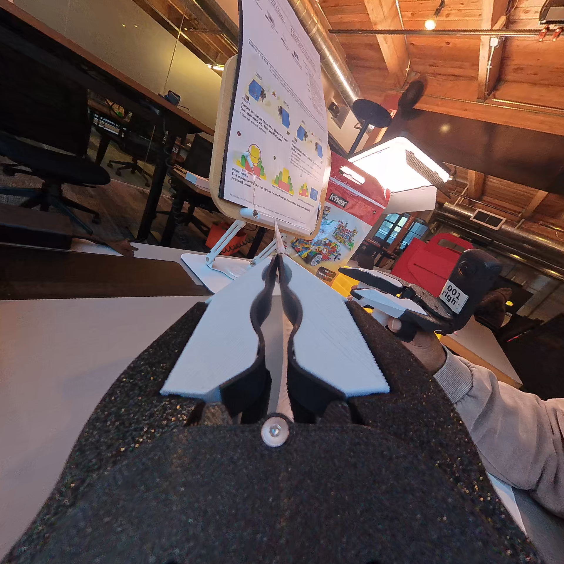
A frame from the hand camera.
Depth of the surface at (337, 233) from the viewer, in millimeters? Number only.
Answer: 676
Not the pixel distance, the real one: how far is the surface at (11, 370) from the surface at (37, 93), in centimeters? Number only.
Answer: 202.7
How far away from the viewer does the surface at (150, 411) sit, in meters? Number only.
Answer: 0.059
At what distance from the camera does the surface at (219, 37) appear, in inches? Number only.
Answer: 144.7
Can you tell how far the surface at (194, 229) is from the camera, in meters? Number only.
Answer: 2.908
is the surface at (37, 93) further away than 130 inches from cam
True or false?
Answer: false
